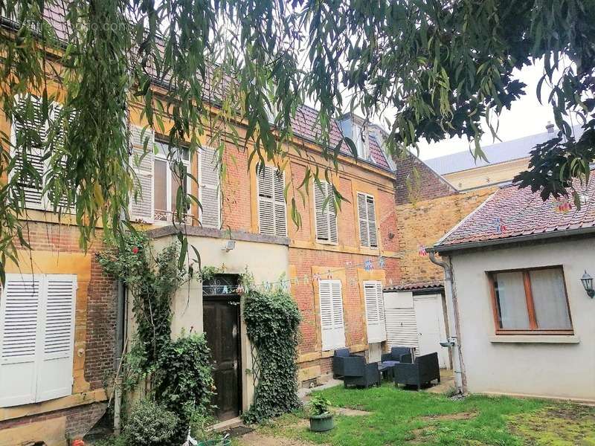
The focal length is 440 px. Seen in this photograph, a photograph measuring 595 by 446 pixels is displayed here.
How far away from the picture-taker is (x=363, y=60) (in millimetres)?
3549

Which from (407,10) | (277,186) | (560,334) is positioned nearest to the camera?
(407,10)

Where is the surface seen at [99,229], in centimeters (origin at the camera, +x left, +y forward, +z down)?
(339, 752, 11)

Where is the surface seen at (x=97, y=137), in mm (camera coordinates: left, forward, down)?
(1303, 2863, -554)

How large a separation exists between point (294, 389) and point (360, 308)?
4.82 m

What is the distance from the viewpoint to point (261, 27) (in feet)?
9.77

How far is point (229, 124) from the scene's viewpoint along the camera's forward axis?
3.33m

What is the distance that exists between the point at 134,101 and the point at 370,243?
11.0m

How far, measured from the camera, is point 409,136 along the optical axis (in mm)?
4074

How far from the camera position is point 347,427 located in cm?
741

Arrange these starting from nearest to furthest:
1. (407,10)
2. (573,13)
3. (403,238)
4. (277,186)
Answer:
(573,13) < (407,10) < (277,186) < (403,238)

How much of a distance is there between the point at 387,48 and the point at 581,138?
2.08m

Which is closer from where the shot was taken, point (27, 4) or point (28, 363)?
point (27, 4)

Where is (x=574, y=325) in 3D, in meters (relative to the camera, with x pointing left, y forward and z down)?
(-5.08, 8.07, 1.89)

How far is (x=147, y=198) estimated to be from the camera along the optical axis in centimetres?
831

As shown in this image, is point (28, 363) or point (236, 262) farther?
point (236, 262)

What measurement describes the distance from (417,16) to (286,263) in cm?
648

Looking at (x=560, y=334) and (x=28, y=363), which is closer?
(x=28, y=363)

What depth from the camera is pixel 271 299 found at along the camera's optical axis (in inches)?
335

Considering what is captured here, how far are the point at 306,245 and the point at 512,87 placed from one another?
7.98 metres

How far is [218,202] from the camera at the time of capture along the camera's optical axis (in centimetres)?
949

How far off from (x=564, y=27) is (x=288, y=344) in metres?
7.28

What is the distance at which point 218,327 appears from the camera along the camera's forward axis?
8.16m
